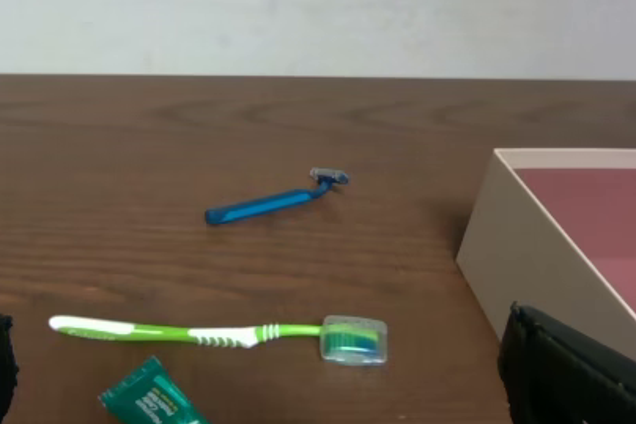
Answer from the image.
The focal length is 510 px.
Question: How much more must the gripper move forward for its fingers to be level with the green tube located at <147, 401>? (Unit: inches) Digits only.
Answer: 3.9

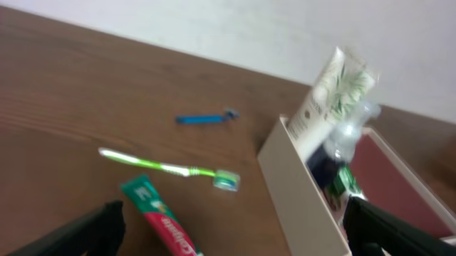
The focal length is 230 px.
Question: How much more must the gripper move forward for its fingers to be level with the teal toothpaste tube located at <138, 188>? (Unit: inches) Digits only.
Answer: 5.8

